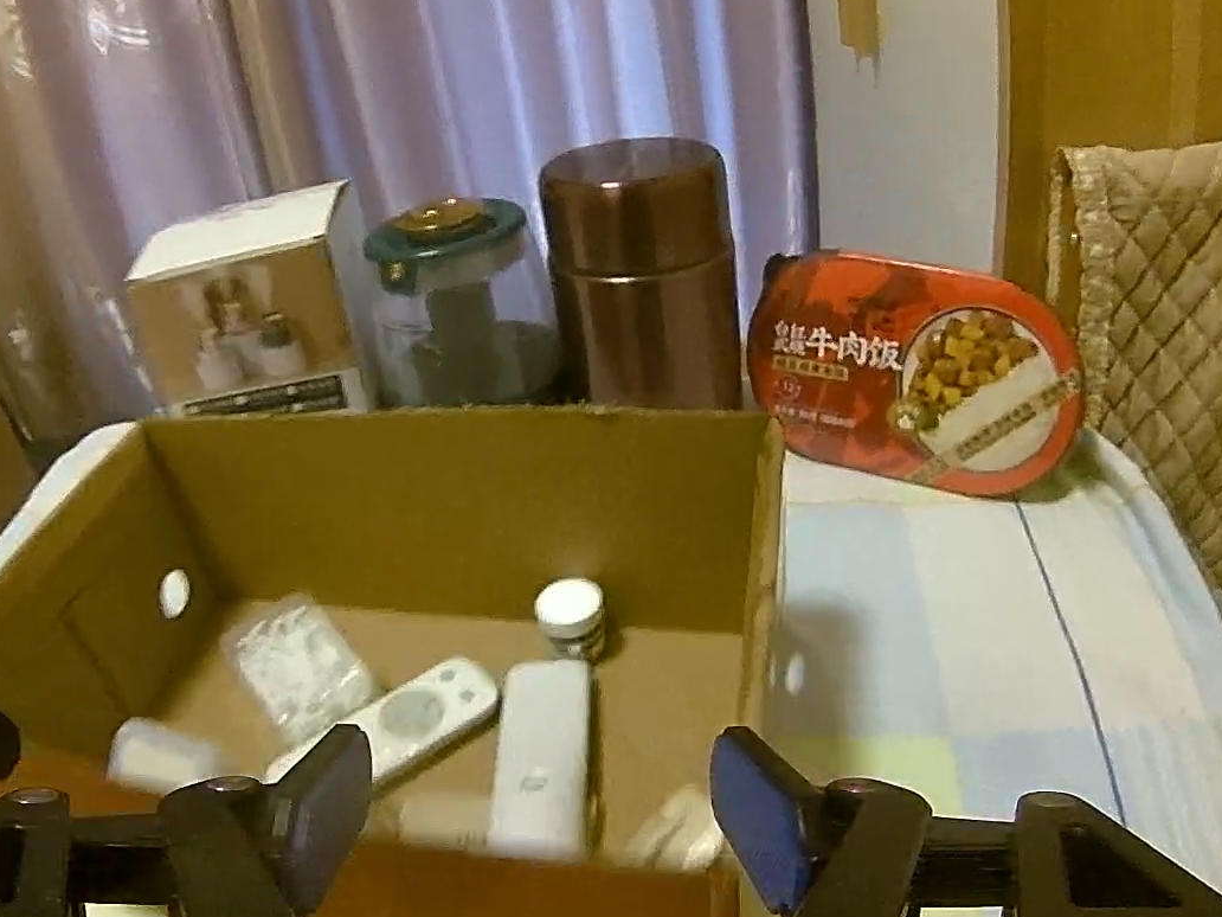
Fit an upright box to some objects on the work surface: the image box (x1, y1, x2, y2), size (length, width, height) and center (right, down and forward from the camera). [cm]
1. clear jar: [534, 578, 606, 663], [2.8, 2.5, 3.3], [-1.8, 8.2, 42.2] cm

